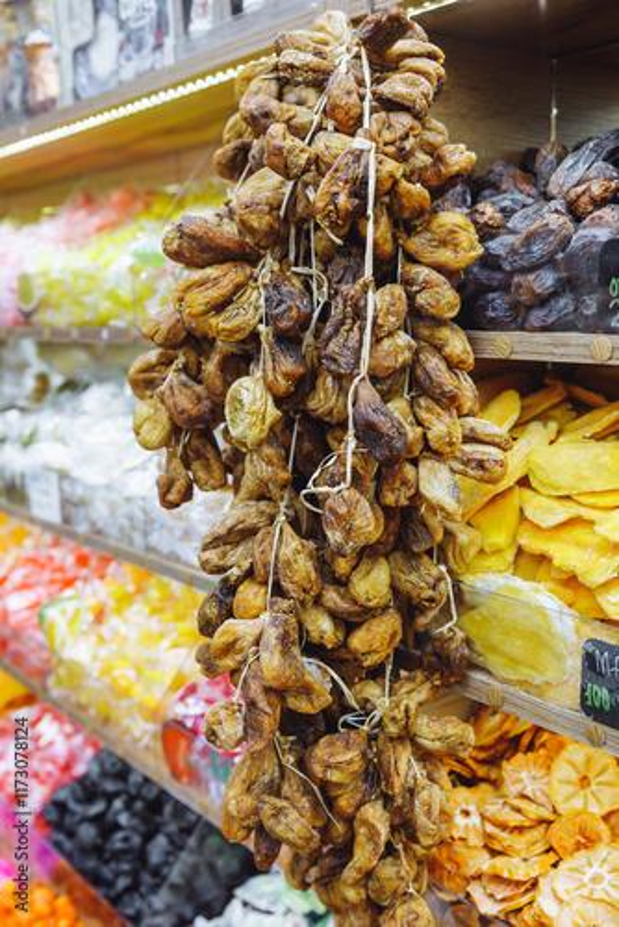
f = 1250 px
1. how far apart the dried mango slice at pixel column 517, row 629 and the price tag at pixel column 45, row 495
about 0.776 m
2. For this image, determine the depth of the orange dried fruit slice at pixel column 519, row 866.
about 0.938 m
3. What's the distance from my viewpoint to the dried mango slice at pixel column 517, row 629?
about 0.873 m
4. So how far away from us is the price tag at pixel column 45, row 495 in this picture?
about 1.493 m
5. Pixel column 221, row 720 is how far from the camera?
about 0.850 m
